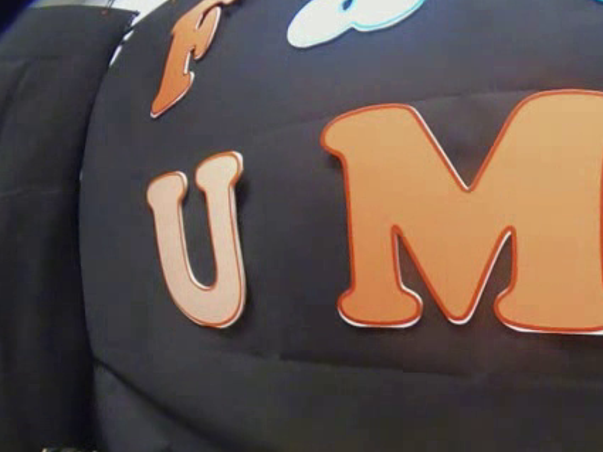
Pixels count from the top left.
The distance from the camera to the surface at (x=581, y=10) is 37.4 cm.
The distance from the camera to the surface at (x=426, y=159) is 46.9 cm.
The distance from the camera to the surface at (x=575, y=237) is 38.2 cm.
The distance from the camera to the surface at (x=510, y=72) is 41.6 cm.
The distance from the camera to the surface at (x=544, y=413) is 43.1 cm.
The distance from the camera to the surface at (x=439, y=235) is 46.8 cm.
